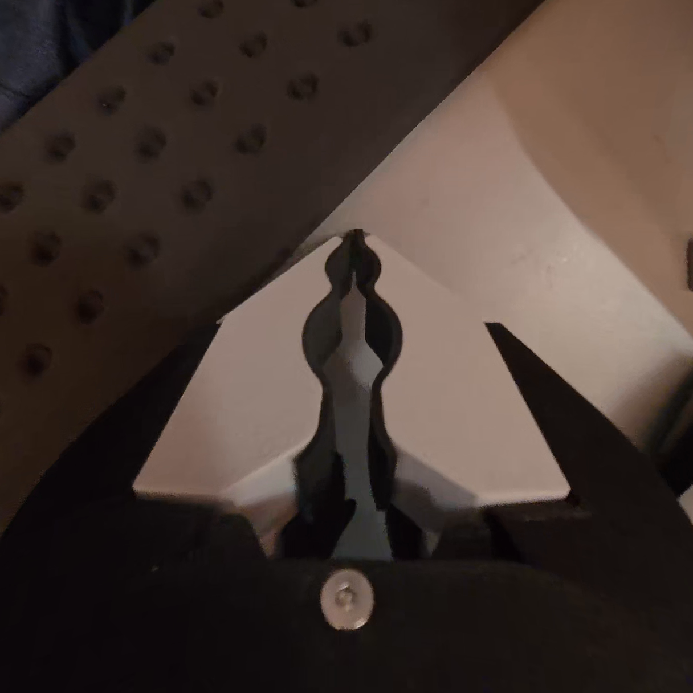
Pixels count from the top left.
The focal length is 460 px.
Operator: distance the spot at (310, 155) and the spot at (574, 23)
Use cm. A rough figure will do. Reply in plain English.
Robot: approx 10 cm
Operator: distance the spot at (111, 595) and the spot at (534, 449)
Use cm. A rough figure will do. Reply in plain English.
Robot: approx 6 cm
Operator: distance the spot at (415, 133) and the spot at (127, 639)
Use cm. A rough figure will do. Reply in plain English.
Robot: approx 14 cm
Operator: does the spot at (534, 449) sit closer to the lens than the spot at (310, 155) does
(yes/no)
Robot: yes
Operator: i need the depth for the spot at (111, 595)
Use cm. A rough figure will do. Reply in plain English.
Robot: It's 5 cm away.
